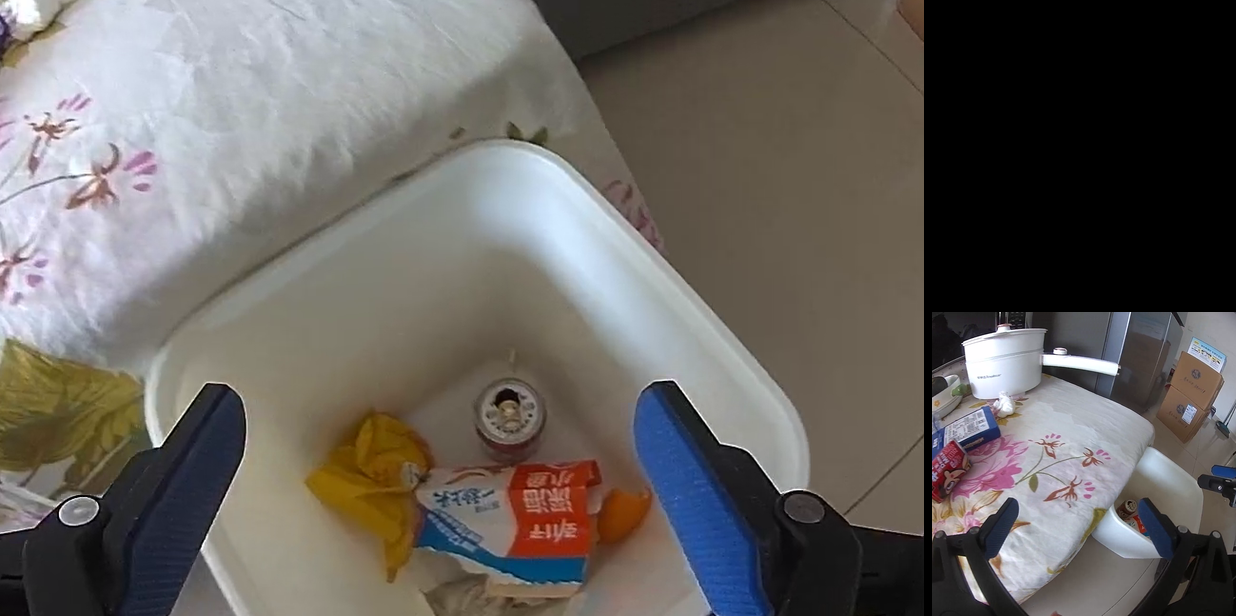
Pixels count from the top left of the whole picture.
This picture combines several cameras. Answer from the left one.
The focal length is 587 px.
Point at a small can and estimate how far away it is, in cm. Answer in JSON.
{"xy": [512, 413], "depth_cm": 38.4}
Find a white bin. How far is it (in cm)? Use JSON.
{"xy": [714, 333], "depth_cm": 21.6}
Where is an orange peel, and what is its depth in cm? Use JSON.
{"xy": [624, 515], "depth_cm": 35.3}
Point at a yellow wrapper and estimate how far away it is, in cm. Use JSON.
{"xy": [370, 468], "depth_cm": 39.2}
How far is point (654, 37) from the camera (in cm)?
65.3
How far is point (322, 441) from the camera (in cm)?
38.6
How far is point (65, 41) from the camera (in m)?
0.305
